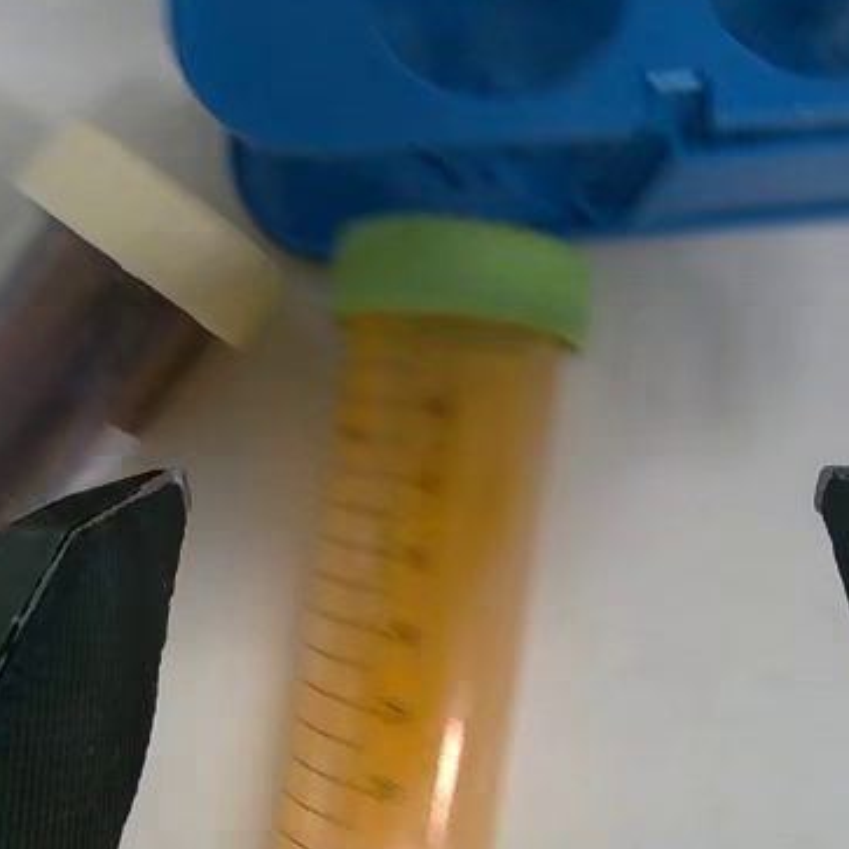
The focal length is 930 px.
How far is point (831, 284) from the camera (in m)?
0.137
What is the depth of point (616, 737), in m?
0.129
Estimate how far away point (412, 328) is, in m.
0.116
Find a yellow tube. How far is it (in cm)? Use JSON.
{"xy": [382, 840], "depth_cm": 11.8}
